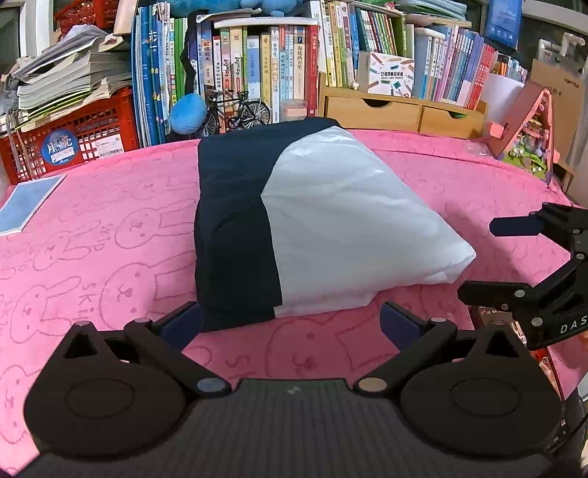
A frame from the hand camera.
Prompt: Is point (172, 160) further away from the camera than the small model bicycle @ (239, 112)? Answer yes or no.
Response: No.

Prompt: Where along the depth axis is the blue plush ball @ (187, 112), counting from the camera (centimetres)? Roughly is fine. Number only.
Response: 42

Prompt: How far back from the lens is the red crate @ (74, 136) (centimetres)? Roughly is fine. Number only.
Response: 38

